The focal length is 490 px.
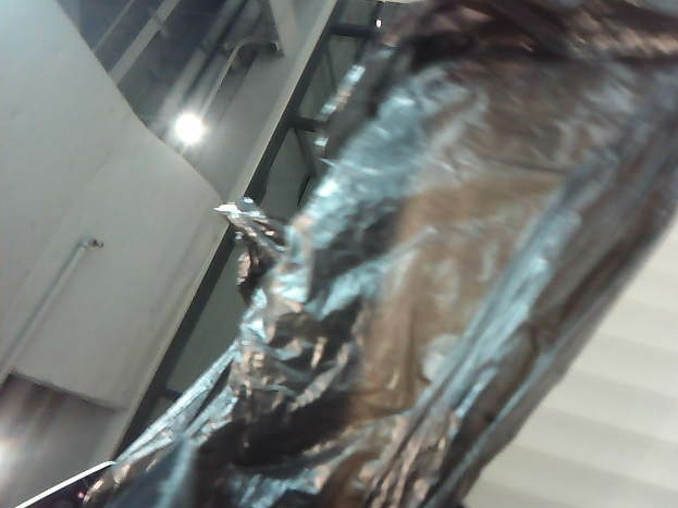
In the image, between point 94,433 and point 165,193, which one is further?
point 165,193

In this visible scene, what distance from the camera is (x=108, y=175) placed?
2.911 metres

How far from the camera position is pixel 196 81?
4.108 metres

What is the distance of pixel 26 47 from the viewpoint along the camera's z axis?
2.409m

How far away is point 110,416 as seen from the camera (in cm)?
281.4

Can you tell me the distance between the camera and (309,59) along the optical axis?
465.4 cm

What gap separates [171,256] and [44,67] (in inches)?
51.15

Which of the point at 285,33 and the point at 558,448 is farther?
the point at 285,33

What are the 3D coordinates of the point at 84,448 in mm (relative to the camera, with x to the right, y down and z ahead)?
(-1384, 1059, 2732)

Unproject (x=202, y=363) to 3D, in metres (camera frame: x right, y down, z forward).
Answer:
(-0.889, 0.719, 3.265)

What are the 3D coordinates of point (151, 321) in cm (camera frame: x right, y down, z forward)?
(-117.8, 42.5, 315.0)

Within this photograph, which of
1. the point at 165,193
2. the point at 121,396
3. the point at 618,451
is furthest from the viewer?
the point at 165,193

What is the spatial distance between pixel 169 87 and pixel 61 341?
219.1cm

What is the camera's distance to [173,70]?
13.260 feet

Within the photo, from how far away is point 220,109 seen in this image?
4.228 metres

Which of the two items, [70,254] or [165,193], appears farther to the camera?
[165,193]

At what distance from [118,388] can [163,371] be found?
0.909 feet

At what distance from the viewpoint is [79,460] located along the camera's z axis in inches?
106.47

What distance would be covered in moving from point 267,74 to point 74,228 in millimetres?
2446

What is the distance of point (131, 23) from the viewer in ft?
12.586

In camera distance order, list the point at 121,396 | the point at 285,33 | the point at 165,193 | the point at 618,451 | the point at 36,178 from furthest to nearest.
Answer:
the point at 285,33 → the point at 165,193 → the point at 121,396 → the point at 36,178 → the point at 618,451

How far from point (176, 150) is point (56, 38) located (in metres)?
1.122

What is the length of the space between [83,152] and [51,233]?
474 mm
